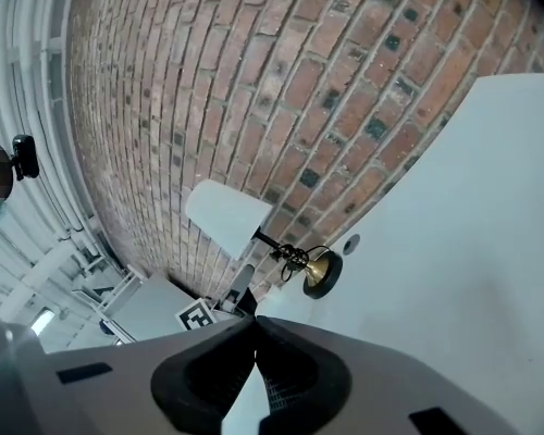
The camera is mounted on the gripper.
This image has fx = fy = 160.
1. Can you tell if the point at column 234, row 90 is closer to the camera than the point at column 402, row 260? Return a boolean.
False
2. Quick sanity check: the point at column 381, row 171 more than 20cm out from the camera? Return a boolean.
True
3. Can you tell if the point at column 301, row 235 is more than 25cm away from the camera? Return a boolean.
True
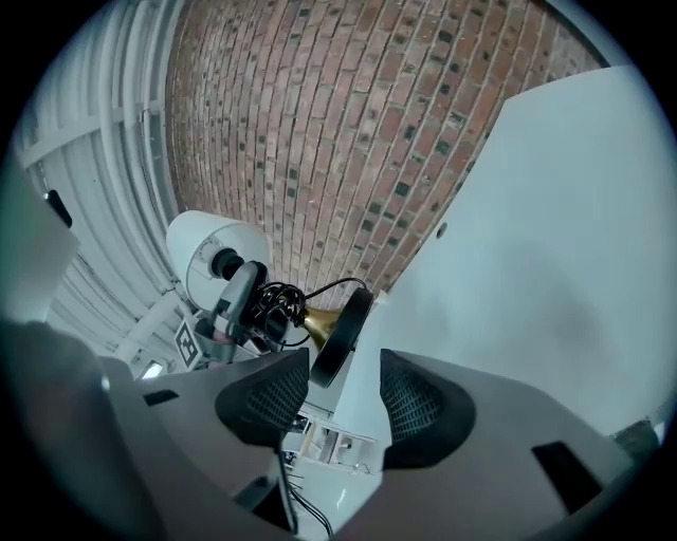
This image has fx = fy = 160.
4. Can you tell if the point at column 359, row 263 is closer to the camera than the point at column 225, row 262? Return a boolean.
False
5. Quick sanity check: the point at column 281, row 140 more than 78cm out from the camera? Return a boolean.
False
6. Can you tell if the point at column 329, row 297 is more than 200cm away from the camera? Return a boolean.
False
